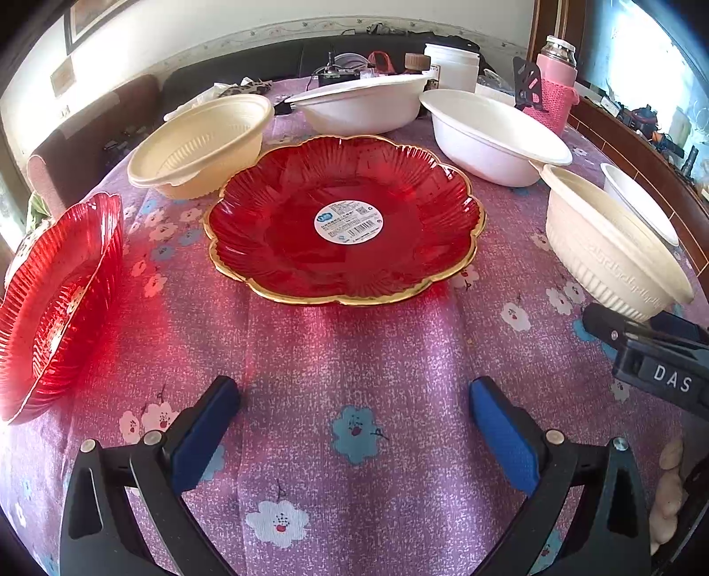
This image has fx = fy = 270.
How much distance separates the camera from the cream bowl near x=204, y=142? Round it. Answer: 23 cm
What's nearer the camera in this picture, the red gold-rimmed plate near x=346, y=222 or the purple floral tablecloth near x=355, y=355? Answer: the purple floral tablecloth
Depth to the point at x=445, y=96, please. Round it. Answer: 21 cm
